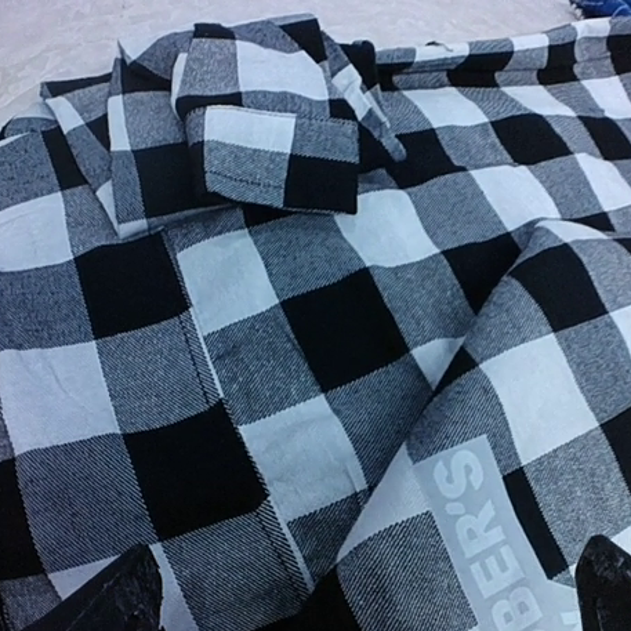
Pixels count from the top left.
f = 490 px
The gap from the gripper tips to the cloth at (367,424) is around three inches.
